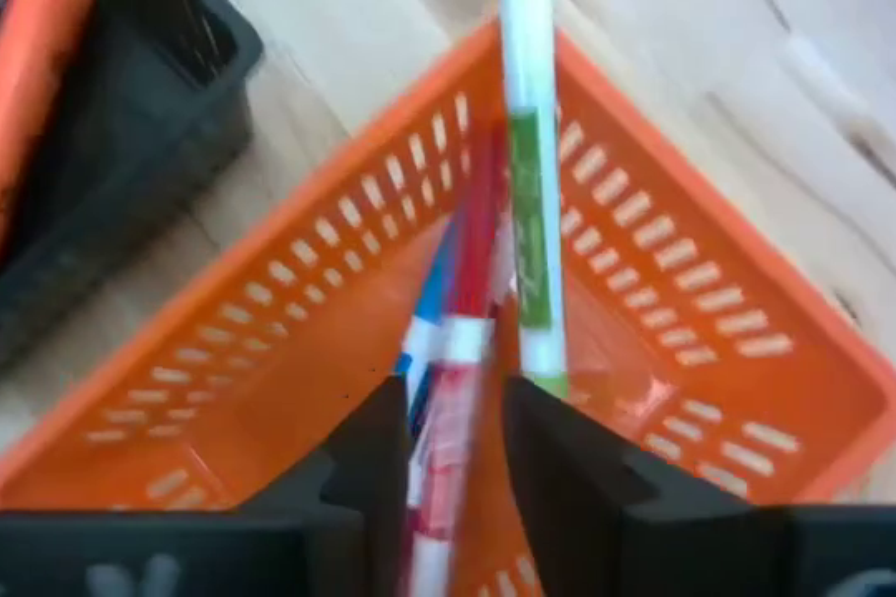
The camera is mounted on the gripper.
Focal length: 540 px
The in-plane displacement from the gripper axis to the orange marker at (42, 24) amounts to 0.117 metres to the left and 0.077 metres up.
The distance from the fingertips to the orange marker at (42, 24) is 0.161 metres.
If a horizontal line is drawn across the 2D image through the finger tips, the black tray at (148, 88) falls above it.
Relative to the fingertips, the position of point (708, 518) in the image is lower.
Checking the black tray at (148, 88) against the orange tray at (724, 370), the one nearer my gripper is the orange tray.
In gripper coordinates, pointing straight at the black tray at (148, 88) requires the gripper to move up.
